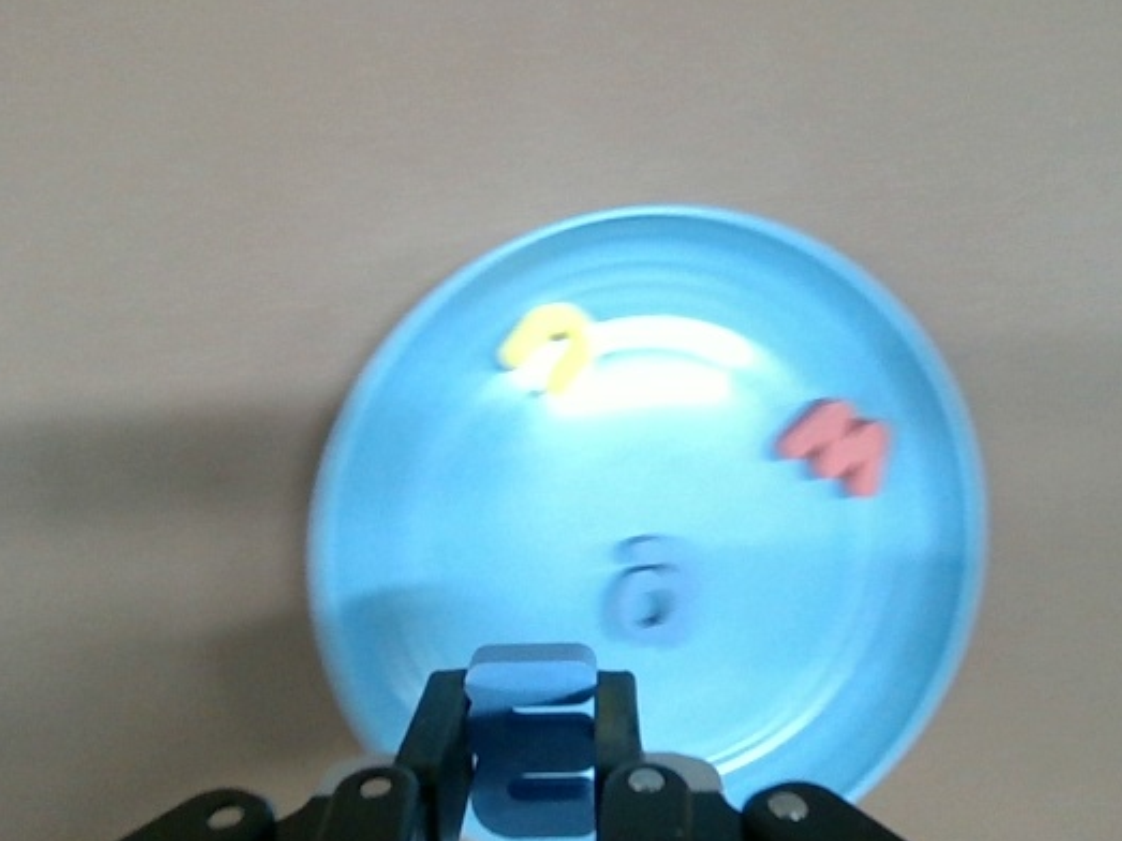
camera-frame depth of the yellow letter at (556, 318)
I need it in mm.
Roughly 244 millimetres.
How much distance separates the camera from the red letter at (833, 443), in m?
Around 0.263 metres.
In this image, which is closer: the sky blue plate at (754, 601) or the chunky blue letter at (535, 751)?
That's the chunky blue letter.
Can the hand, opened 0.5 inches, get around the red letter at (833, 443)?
no
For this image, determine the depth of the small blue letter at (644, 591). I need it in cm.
I'd say 25.9 centimetres.
